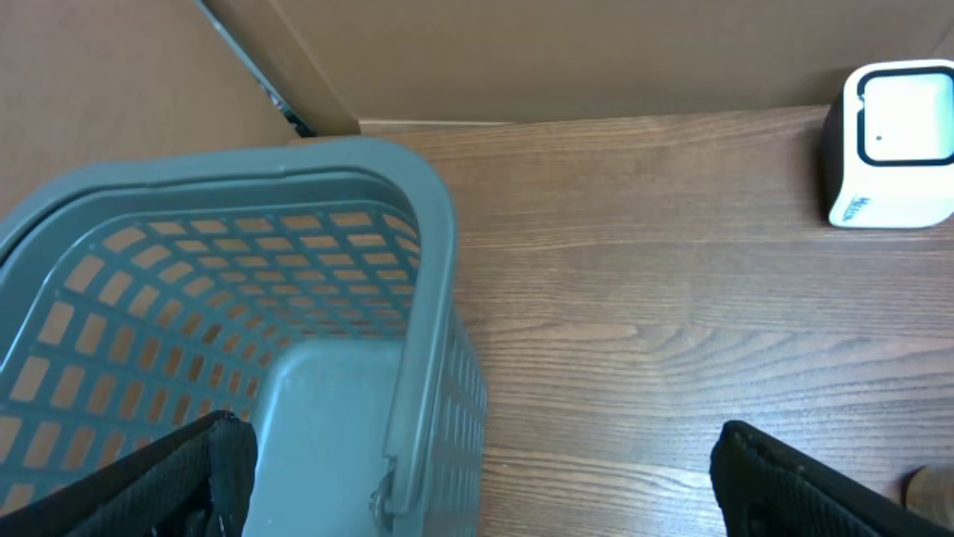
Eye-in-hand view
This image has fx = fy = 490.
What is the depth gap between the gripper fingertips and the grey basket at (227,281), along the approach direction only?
27.2 cm
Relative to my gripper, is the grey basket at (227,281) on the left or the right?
left
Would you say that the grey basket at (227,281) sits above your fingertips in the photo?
yes
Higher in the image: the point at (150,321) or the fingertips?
the point at (150,321)
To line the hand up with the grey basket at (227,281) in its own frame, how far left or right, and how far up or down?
left 20.2 cm, down 10.6 cm
